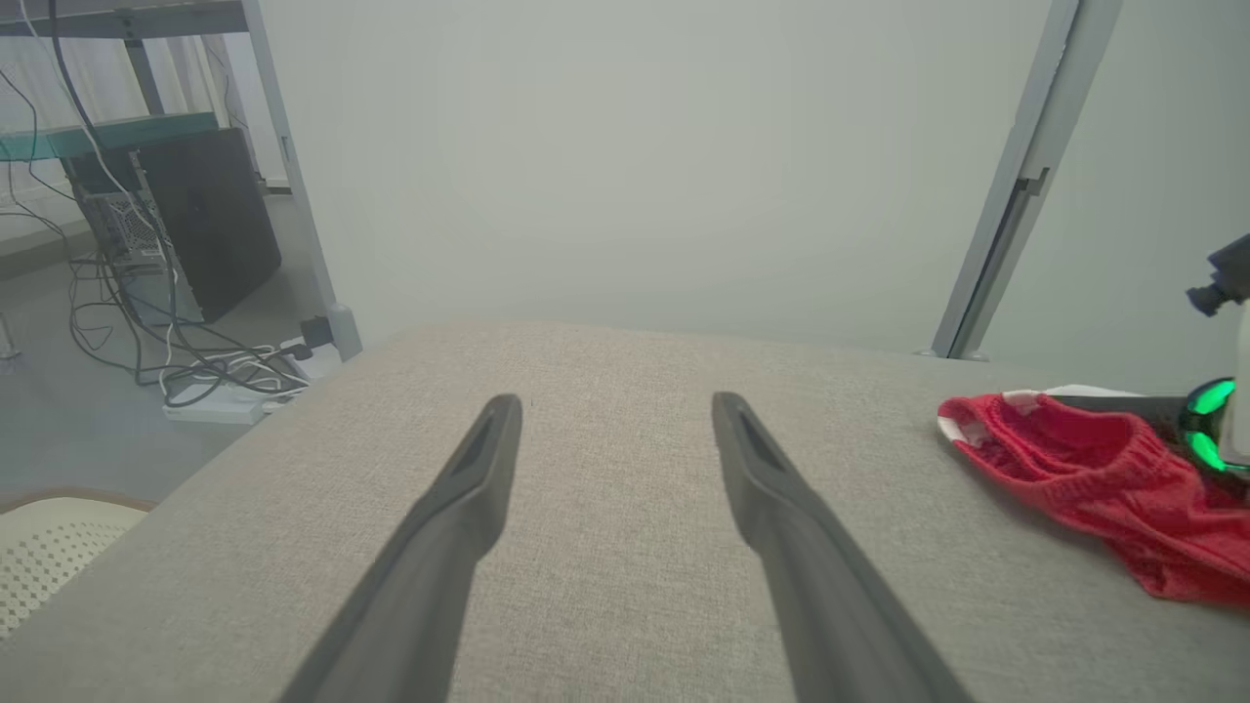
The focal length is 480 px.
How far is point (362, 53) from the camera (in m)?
0.570
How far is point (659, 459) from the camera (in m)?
0.284
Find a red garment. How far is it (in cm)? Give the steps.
Pixel: (1082, 462)
Edges: (1078, 529), (1151, 429)
Size in the image = sqrt((1151 - 1078)^2 + (529 - 429)^2) = 124 px
Actual size: about 5.8 cm
Depth = focal length * actual size / size in the image = 480 * 5.8 / 124 = 22.5 cm
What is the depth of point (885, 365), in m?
0.396
